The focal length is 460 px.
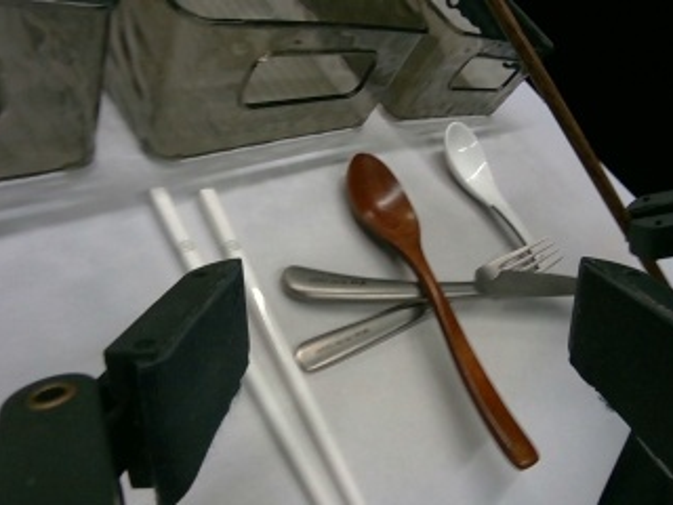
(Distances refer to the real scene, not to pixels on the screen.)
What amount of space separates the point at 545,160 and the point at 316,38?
0.302m

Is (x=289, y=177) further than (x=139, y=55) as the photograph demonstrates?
Yes

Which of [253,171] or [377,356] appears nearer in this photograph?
[377,356]

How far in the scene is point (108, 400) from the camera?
0.067 m

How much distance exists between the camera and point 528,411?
0.772 ft

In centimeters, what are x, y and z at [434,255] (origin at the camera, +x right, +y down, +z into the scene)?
(5.9, 0.2, 27.1)

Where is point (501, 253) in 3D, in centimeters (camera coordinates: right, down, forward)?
(11.3, 0.1, 30.4)

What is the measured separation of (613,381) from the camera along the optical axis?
82 millimetres

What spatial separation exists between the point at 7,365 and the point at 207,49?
0.415 ft

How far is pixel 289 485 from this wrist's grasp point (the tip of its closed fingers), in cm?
9.9

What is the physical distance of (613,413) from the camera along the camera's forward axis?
0.869ft

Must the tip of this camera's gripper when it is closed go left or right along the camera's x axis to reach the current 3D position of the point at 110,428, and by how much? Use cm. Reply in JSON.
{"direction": "left", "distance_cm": 4.9}

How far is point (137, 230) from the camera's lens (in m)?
0.195

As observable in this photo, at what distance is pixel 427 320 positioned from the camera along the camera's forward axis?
0.239 meters

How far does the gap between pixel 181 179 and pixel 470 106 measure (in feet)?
0.852

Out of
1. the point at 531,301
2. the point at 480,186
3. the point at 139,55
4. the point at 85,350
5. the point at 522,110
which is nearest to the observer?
the point at 85,350

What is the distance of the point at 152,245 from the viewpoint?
0.194m

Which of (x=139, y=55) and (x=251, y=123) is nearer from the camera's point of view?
(x=139, y=55)

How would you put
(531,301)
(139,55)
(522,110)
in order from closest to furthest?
1. (139,55)
2. (531,301)
3. (522,110)

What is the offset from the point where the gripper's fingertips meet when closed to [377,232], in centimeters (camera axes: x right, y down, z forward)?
(0.3, -1.8, 12.8)

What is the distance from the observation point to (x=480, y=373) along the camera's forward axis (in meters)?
0.204

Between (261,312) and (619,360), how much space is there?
0.469 feet

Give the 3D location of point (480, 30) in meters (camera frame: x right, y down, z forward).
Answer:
(0.133, -0.205, 0.410)

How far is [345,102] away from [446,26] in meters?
0.082

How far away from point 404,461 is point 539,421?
9.1 cm

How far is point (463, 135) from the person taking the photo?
33.0 centimetres

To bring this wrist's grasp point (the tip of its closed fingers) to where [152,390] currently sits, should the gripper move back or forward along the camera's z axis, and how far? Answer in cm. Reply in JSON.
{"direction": "back", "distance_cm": 4.7}
